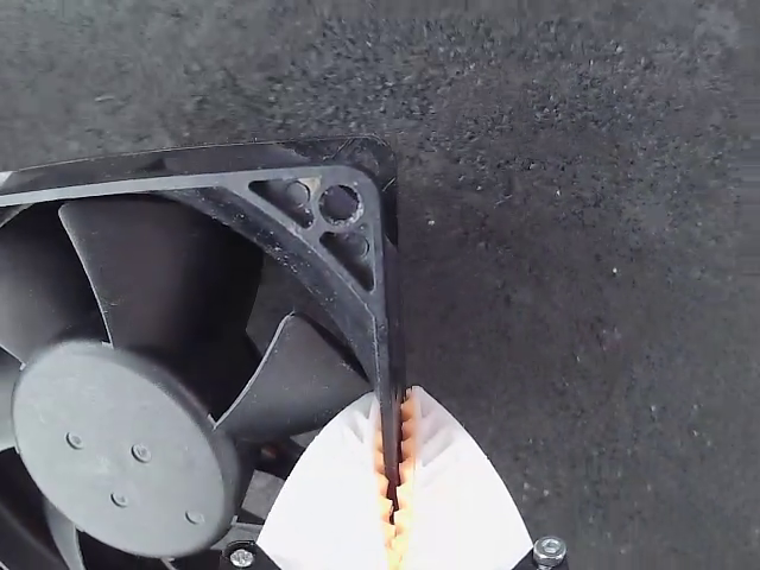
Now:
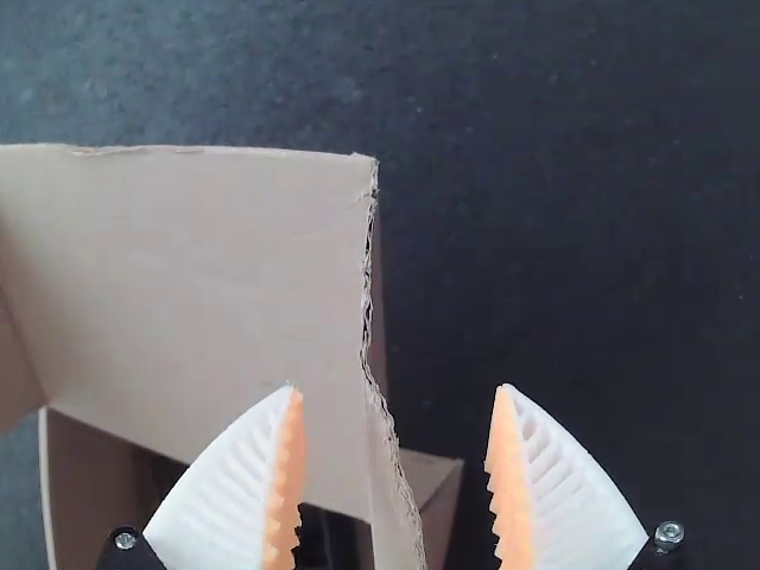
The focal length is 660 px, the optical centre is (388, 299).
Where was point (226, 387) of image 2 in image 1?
out of view
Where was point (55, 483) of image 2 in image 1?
out of view
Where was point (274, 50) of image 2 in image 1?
out of view
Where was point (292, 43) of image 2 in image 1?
out of view
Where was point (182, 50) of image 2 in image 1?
out of view
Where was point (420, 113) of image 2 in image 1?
out of view
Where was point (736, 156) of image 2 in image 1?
out of view
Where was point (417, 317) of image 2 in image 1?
out of view
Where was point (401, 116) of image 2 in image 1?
out of view
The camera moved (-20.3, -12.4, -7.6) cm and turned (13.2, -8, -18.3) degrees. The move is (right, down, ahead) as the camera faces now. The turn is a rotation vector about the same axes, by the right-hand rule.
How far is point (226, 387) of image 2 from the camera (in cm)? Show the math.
Match in image 1: out of view, so can't triangulate
Depth ≈ 19.2 cm
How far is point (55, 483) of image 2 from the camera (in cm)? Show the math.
Match in image 1: out of view, so can't triangulate
Depth ≈ 25.0 cm
